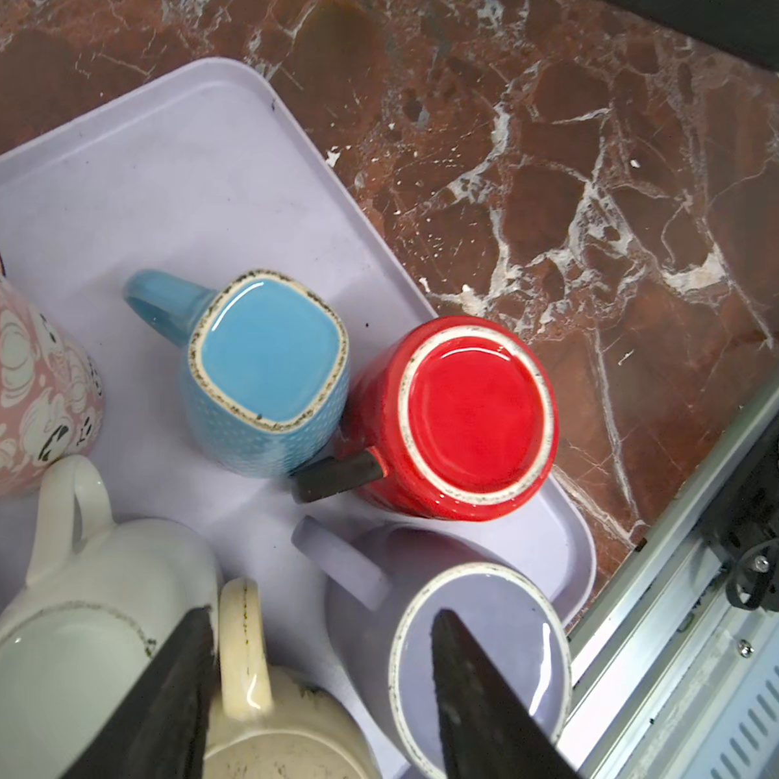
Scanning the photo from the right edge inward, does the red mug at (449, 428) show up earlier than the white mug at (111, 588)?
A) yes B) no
A) yes
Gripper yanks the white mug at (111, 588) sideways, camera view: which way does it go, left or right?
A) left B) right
B) right
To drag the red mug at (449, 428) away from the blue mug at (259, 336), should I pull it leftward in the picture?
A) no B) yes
A) no
